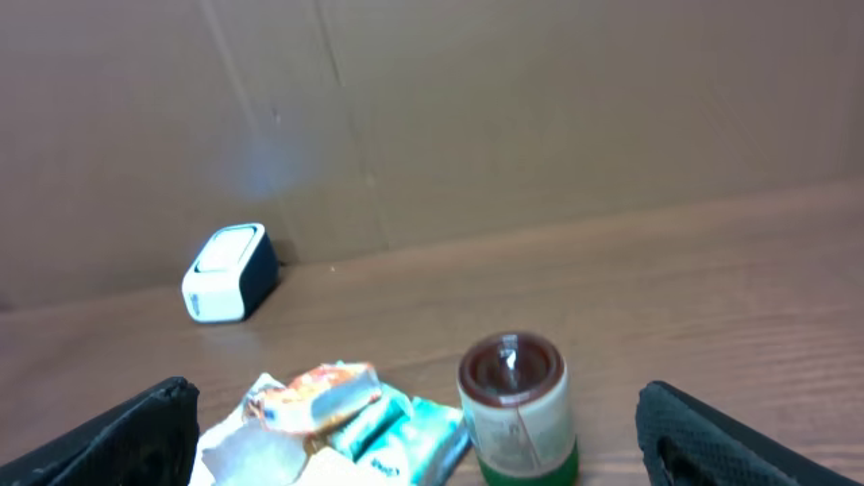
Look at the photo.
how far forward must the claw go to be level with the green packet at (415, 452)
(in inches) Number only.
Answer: 5.1
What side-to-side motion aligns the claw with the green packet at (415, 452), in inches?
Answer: left: 0.4
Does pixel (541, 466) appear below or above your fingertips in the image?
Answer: below
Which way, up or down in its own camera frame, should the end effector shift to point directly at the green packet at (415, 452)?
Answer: down
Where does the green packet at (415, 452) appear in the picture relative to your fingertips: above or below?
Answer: below
